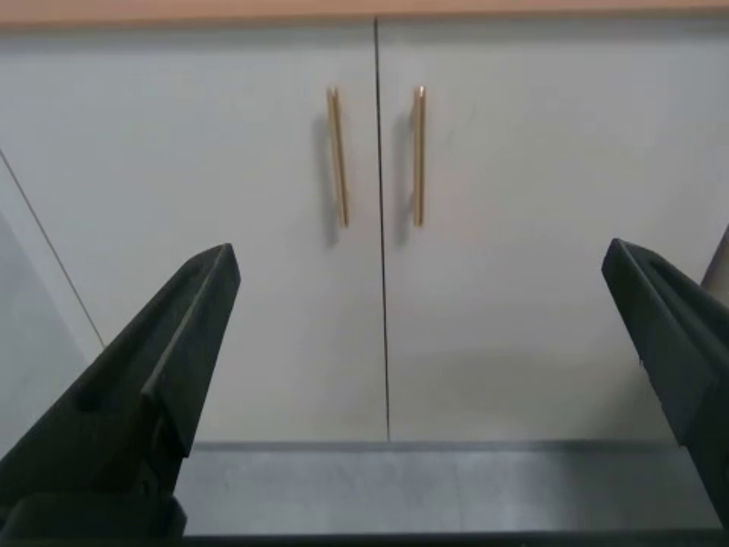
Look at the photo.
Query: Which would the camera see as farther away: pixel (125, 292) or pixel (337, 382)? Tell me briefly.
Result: It would be pixel (337, 382).
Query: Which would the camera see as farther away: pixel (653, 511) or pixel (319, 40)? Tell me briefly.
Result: It would be pixel (653, 511).
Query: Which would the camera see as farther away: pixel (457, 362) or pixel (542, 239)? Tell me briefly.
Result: It would be pixel (457, 362).
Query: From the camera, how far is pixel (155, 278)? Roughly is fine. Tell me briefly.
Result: Approximately 0.62 metres.
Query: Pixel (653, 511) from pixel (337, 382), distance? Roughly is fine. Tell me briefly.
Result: About 0.58 metres apart.
